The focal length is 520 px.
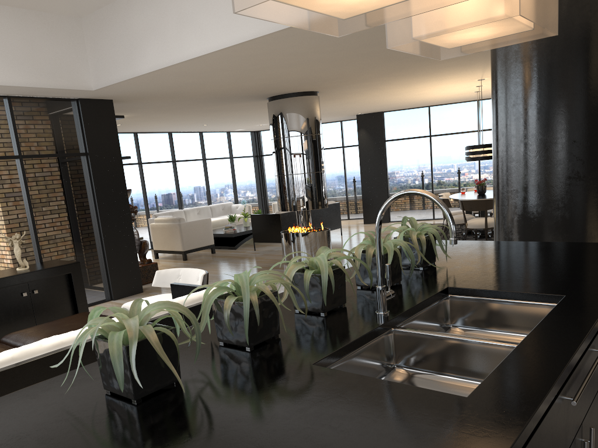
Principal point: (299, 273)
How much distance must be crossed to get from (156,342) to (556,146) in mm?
3326

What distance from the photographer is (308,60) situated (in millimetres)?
5745

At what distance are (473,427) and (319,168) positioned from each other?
7.60m

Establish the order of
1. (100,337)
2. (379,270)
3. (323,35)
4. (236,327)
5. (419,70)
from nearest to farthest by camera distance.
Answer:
(100,337) → (236,327) → (379,270) → (323,35) → (419,70)

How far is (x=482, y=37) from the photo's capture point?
2293 millimetres

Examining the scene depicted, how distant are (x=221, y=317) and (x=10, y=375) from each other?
1.59m

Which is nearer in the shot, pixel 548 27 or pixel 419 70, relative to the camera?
pixel 548 27

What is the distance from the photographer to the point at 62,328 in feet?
13.8

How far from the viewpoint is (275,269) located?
27.5ft

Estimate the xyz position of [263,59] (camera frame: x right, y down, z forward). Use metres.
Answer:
(-0.38, -2.27, 5.46)

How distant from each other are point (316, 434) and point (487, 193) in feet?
31.4

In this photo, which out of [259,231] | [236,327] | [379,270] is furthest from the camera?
[259,231]

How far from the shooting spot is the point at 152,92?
6805mm

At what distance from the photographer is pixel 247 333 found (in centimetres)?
146

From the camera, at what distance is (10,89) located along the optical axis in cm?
574

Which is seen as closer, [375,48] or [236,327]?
[236,327]

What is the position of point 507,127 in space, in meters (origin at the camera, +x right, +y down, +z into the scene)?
(1.48, -1.04, 3.66)

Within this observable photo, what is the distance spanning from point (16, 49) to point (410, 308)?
5.72m

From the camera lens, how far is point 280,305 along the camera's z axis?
1989 millimetres

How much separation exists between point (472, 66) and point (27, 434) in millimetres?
7537

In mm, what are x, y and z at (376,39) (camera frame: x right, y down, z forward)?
(755, -2286, 5032)

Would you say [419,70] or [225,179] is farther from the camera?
[225,179]

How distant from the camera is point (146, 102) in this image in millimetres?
7604
